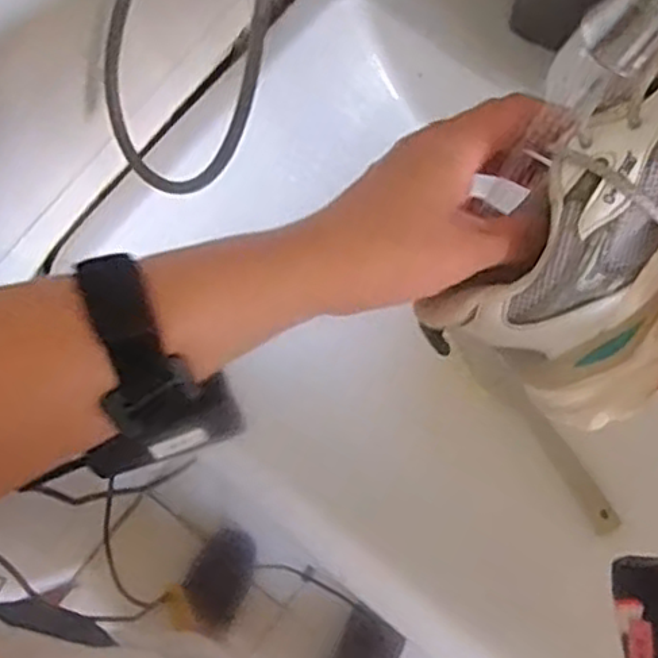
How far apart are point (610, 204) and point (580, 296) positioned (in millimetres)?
44

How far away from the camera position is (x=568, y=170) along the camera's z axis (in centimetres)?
33.1

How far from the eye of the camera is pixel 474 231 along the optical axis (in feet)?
1.14

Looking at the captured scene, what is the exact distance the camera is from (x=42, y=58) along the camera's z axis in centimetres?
42.7

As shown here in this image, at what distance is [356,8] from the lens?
0.61 m

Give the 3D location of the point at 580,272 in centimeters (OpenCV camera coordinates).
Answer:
(10.6, -2.4, 33.8)

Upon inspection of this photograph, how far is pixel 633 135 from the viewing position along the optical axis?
32.3 cm

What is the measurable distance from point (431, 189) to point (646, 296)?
0.10m

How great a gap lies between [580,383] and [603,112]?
0.406ft

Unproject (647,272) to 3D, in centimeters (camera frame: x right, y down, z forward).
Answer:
(13.8, -2.5, 34.5)

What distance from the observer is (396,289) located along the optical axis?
0.35m

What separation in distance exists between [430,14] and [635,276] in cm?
35.6

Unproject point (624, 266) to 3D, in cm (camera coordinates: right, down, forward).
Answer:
(12.6, -2.7, 34.1)

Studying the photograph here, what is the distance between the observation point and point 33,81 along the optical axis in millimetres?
434

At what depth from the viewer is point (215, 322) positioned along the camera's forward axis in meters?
0.32

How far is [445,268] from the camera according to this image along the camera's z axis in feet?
1.15
